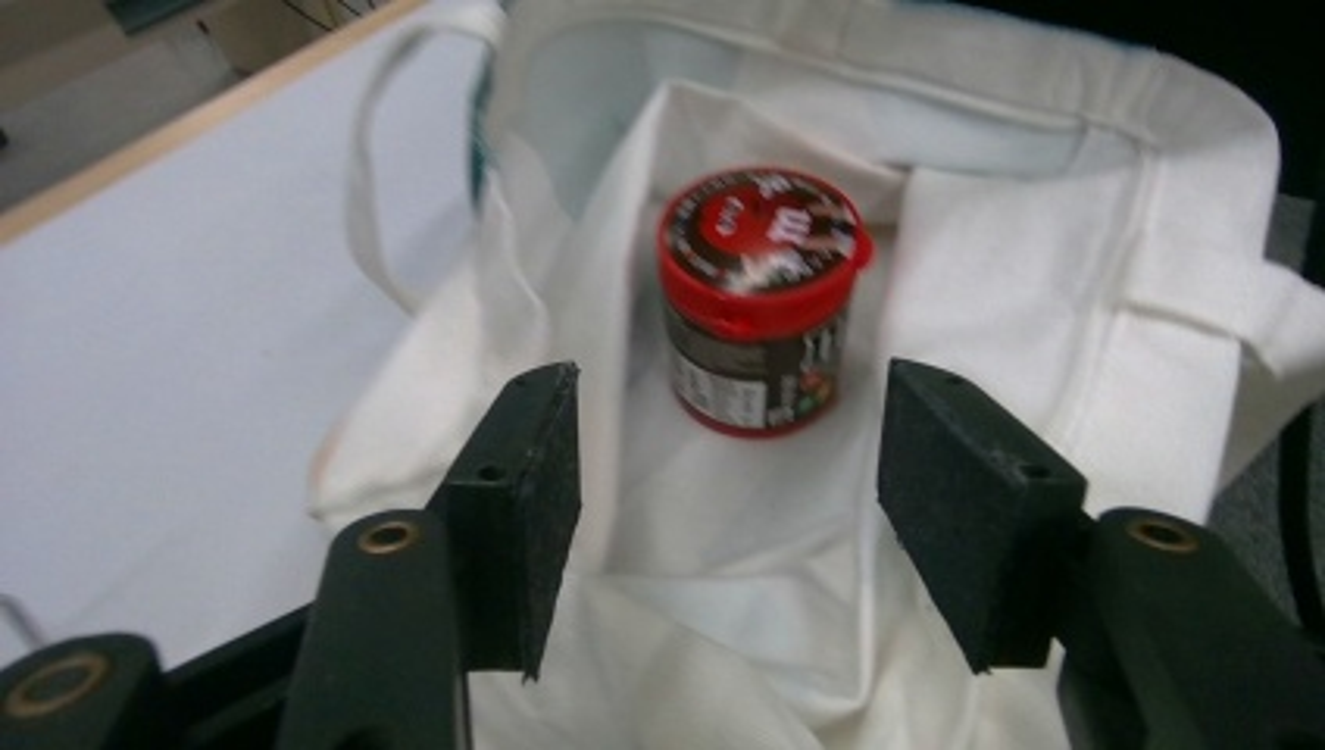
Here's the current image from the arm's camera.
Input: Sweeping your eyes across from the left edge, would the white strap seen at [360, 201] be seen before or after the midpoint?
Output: Before
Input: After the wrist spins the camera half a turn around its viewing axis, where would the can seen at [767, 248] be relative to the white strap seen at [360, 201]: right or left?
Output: Left
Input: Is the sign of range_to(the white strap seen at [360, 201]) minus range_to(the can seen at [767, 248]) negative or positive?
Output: Positive
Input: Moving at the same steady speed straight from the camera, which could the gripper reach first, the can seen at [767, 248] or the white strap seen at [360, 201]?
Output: The can
